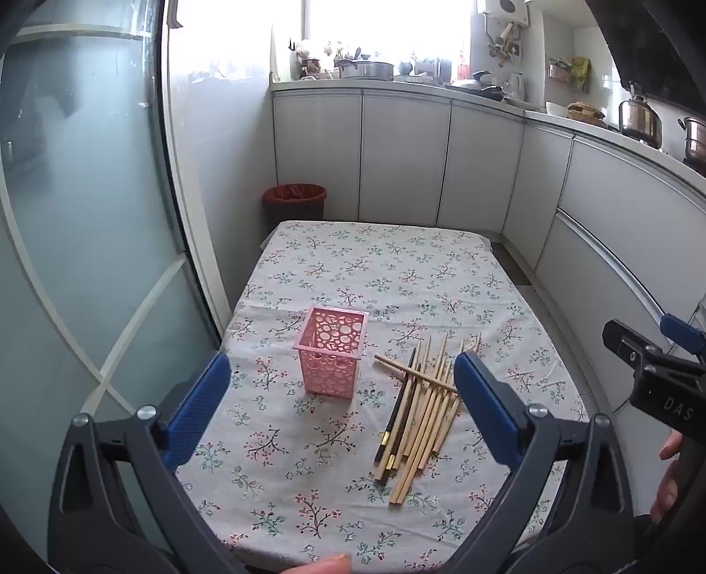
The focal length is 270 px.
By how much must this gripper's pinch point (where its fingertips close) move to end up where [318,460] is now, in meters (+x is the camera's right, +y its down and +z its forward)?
(-0.027, 0.180, 0.137)

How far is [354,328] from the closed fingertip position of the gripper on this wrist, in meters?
0.228

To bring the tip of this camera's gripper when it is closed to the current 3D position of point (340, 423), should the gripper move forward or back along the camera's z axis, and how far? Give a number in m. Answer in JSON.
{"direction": "forward", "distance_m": 0.182}

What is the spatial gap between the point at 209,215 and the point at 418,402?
2.156 ft

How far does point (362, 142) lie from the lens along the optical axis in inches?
43.14

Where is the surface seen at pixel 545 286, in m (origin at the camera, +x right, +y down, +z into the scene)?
(0.863, 0.034, 0.910)

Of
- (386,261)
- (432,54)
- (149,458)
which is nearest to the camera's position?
(149,458)

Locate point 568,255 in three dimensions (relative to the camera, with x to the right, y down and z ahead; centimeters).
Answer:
(85.3, -8.5, 74.9)

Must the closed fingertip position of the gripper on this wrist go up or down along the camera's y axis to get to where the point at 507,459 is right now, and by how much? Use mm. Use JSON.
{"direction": "down", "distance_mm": 21}

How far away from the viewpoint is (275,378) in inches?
14.48

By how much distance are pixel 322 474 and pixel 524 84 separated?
203.7 cm

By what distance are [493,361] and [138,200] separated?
58.5 cm

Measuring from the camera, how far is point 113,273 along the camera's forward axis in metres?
0.242

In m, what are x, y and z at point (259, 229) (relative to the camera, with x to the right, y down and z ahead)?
(-0.329, -0.196, 1.053)

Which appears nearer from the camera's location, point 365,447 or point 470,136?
point 365,447

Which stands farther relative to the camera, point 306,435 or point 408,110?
point 408,110

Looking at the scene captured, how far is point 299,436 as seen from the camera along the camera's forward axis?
29.4cm

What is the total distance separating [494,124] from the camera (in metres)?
0.966

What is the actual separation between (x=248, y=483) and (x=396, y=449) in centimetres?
18.2

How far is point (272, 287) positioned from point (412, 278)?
29.2 centimetres

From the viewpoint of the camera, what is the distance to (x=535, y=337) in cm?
41.3

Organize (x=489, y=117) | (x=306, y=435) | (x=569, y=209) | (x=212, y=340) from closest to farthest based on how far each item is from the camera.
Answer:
1. (x=306, y=435)
2. (x=212, y=340)
3. (x=569, y=209)
4. (x=489, y=117)

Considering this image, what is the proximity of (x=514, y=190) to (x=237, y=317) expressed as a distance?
136.8cm

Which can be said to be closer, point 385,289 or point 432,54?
point 385,289

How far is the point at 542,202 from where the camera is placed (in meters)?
0.901

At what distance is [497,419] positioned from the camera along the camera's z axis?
0.225 ft

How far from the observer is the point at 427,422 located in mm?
307
